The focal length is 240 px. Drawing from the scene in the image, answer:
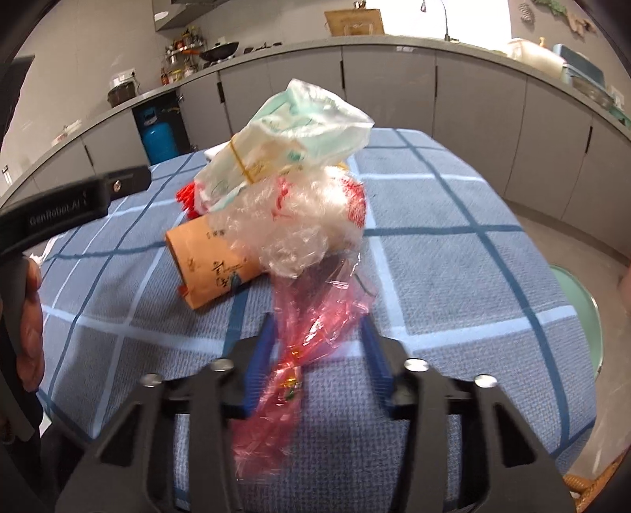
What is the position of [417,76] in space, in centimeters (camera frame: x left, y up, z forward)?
(-43.7, 78.6, 75.7)

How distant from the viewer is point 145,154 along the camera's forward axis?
4.097 ft

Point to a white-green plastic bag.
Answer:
[300,126]

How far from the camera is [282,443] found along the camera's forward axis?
0.312ft

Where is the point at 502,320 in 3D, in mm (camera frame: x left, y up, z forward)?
(-126, -41, 125)

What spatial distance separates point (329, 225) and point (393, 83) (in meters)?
1.083

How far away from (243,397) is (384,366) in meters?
0.048

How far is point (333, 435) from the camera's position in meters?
0.097

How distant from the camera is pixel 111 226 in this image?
28.6cm

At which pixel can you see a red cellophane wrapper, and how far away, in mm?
[312, 328], 125 mm

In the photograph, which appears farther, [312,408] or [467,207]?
[467,207]

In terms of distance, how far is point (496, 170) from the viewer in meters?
0.864

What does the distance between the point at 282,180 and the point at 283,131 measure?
30mm

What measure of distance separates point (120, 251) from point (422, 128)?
117.3cm

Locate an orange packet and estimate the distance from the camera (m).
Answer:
(209,261), 0.150 m

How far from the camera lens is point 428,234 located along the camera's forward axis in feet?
0.644

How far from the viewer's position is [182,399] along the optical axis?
6.0 centimetres

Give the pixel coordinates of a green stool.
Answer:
[580,312]

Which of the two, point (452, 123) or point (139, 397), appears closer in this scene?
point (139, 397)

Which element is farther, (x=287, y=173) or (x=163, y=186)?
(x=163, y=186)

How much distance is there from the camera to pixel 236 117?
1301 mm
